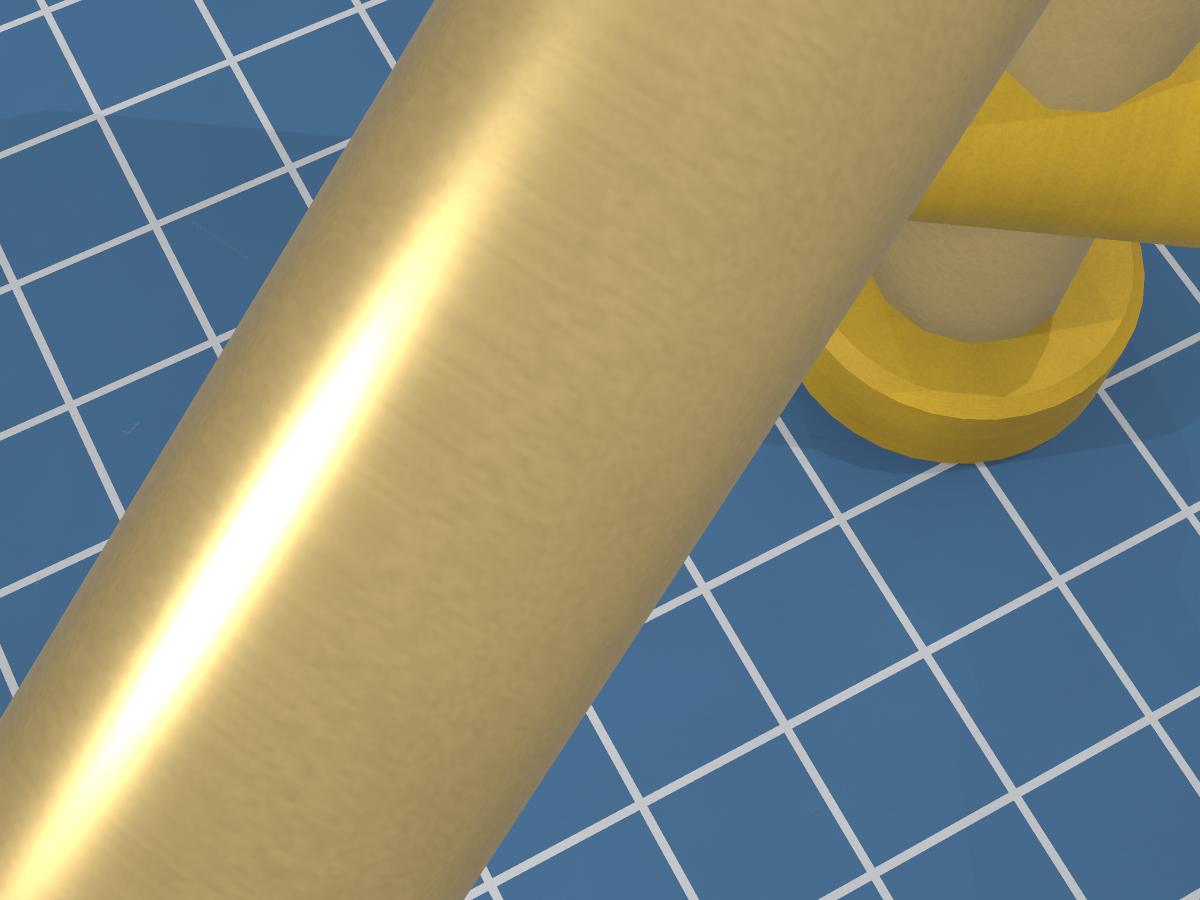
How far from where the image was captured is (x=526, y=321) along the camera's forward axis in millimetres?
165

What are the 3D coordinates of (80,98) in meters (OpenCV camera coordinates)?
(-0.148, -0.100, 0.511)

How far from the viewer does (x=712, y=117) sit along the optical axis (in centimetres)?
16.3

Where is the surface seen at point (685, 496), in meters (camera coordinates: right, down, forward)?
(0.008, 0.005, 0.179)

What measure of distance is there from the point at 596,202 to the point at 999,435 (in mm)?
307

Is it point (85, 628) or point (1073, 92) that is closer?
point (85, 628)

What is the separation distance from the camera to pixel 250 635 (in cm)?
17.1

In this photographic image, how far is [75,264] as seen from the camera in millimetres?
489

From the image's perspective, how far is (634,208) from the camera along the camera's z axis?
6.47 inches

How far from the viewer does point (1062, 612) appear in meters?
0.456

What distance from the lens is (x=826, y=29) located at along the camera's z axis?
163 millimetres

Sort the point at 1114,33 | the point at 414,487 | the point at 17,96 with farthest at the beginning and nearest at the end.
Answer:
1. the point at 17,96
2. the point at 1114,33
3. the point at 414,487

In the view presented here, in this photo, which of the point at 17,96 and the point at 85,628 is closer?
the point at 85,628

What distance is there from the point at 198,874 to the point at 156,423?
1.020ft

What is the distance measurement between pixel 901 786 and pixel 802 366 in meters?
0.274

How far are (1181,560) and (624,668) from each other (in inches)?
5.77

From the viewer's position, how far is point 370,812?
175 mm

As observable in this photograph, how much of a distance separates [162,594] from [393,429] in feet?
0.097

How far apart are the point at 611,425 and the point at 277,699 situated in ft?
0.135

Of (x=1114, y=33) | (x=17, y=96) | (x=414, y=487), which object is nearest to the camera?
(x=414, y=487)

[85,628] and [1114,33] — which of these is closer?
[85,628]

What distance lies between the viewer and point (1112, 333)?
17.69 inches

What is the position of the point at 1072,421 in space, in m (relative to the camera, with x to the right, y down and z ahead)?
(0.124, -0.007, 0.473)
